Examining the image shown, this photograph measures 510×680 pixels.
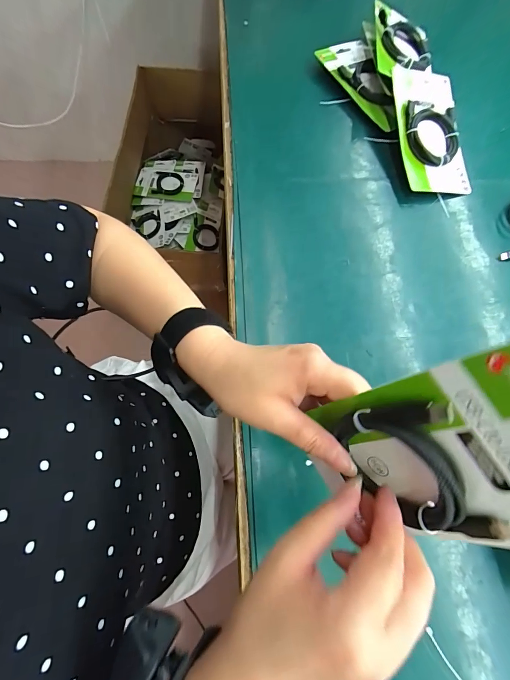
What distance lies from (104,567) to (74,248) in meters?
0.241

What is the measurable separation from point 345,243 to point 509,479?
0.330 m

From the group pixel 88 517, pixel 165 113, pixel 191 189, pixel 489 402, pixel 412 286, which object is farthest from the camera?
pixel 165 113

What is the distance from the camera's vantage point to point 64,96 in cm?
109.3

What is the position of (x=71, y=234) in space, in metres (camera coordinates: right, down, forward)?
(-0.151, -0.087, 0.270)

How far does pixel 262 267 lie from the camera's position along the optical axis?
0.405 metres

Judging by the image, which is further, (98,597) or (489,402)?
(98,597)

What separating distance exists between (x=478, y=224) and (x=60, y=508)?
0.557 m

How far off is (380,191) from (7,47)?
117.3 centimetres

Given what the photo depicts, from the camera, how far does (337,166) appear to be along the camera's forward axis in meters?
0.461

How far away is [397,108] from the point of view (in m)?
0.465

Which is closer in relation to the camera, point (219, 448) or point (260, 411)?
point (260, 411)

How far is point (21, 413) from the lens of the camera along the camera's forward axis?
0.197 metres

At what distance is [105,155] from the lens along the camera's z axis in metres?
1.244

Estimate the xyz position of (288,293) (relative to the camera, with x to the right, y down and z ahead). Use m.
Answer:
(0.040, -0.056, 0.395)

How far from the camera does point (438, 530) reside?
188mm

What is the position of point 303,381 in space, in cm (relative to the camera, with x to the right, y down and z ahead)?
(3.0, 2.6, 20.8)

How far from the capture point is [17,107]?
3.705 feet

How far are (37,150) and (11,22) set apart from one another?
397 millimetres

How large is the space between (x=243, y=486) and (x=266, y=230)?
0.307m

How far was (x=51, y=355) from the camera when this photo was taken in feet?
0.776

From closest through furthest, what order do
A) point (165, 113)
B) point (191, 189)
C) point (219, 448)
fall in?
point (219, 448) < point (191, 189) < point (165, 113)

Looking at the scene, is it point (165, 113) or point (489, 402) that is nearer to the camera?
point (489, 402)
